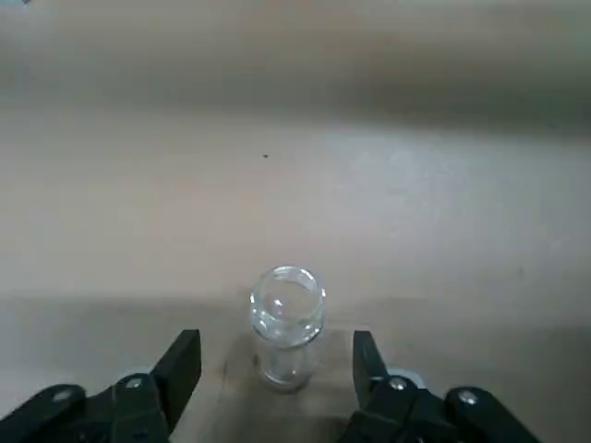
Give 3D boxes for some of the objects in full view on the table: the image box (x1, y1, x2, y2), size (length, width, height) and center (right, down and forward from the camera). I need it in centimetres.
clear glass vial: [250, 266, 326, 392], [2.7, 2.6, 7.1], [-0.4, 4.6, 14.1] cm

